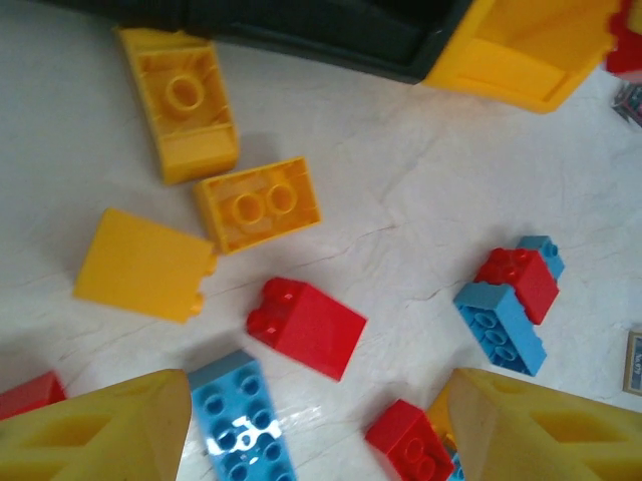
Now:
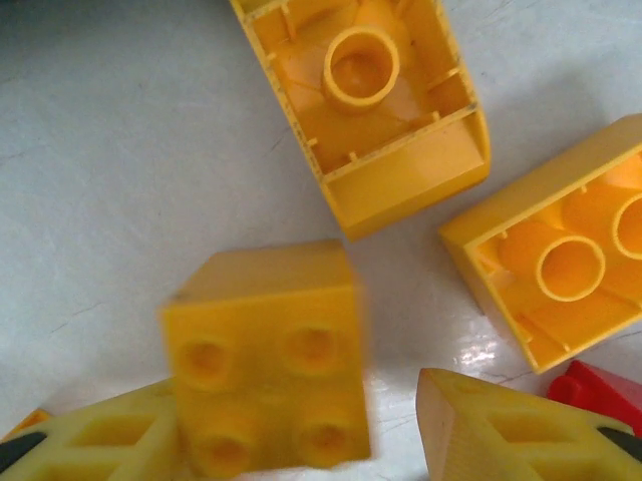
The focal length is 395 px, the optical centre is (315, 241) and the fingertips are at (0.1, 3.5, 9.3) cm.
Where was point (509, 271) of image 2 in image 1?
[221, 199]
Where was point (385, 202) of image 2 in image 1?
[186, 158]
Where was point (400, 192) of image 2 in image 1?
[195, 155]
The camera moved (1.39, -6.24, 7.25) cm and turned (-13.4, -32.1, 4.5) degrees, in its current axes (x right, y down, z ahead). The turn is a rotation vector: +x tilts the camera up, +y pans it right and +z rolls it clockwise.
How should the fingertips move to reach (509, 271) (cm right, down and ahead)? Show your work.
Same point in image 1: (221, 199)
Lens distortion: small
Corrected for the turn = (221, 199) rotated by (13.4, 32.1, -4.5) degrees = (443, 96)
Disparity in y = 96 - 271 = -175 px
Pixels from centre = 96 - 241 = -145 px
Depth = (focal length · move down - pixels from centre · move ahead) / disparity = (395 · (-6.24) - (-145) · 7.25) / (-175) = (-2464.8 - (-1051.25)) / (-175) = -1413.55 / (-175) = 8.1 cm
Right of the camera = (x - centre x) · depth / focal length = (509 - 315) · 8.1 / 395 = 4.0 cm
Down from the camera = (y - centre y) · depth / focal length = (271 - 241) · 8.1 / 395 = 0.6 cm
From the fingertips = (right, down, depth) - fingertips = (4.0, 0.6, 8.1) - (0.1, 3.5, 9.3) = (3.9, -2.9, -1.2) cm
Between the fingers? no
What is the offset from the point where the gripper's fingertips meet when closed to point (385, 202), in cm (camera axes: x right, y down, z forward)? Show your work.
Same point in image 1: (186, 158)
Lens distortion: small
Corrected for the turn = (186, 158) rotated by (13.4, 32.1, -4.5) degrees = (403, 58)
Disparity in y = 58 - 202 = -144 px
Pixels from centre = 58 - 241 = -183 px
Depth = (focal length · move down - pixels from centre · move ahead) / disparity = (395 · (-6.24) - (-183) · 7.25) / (-144) = (-2464.8 - (-1326.75)) / (-144) = -1138.05 / (-144) = 7.9 cm
Right of the camera = (x - centre x) · depth / focal length = (385 - 315) · 7.9 / 395 = 1.4 cm
Down from the camera = (y - centre y) · depth / focal length = (202 - 241) · 7.9 / 395 = -0.8 cm
From the fingertips = (right, down, depth) - fingertips = (1.4, -0.8, 7.9) - (0.1, 3.5, 9.3) = (1.3, -4.3, -1.4) cm
Between the fingers? no
